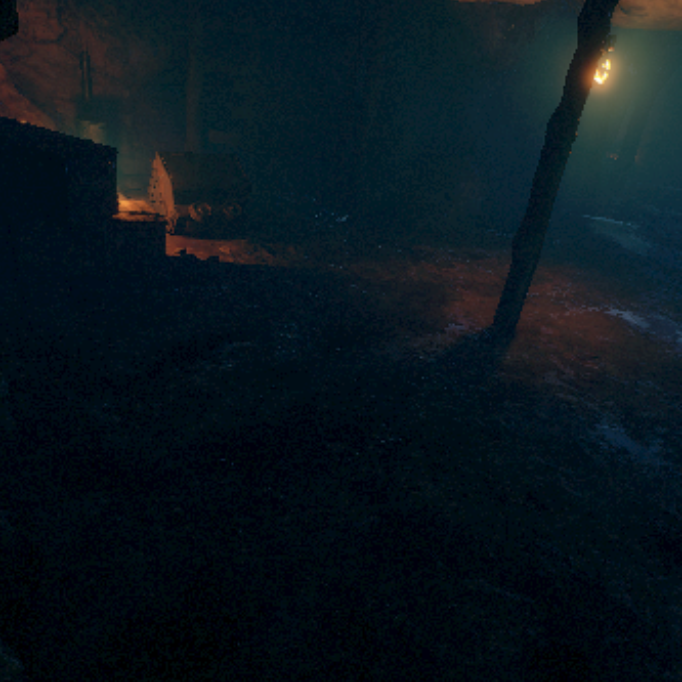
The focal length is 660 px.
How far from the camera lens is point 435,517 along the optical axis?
6020 mm

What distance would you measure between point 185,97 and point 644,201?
16.1 meters

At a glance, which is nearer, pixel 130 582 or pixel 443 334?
pixel 130 582

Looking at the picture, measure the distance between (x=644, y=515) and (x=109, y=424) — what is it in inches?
220

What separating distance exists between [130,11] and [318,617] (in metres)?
12.7

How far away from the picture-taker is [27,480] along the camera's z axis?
5846 mm

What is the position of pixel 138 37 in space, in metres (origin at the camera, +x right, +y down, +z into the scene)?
(-3.84, -5.72, 13.68)

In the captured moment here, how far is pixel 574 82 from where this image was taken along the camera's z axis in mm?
8870

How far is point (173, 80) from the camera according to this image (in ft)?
49.0

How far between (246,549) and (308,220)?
942cm

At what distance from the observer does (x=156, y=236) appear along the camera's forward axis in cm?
1010

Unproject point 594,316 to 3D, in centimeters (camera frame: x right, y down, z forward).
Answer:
(445, -41, 1130)

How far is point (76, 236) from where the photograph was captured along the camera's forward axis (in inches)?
375

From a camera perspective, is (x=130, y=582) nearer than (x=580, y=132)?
Yes

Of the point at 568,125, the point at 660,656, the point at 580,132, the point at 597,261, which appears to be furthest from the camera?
the point at 580,132

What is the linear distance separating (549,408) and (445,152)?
9.38 m

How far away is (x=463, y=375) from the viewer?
28.5ft

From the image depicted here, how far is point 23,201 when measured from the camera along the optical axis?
930cm

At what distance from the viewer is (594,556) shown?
19.1ft

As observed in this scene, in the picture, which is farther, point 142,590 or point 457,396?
point 457,396

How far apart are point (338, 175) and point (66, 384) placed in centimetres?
888

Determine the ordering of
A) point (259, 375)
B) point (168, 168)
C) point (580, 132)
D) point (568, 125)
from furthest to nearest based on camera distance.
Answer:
point (580, 132) → point (168, 168) → point (568, 125) → point (259, 375)

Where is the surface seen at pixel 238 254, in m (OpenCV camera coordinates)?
(-1.73, -1.42, 11.67)
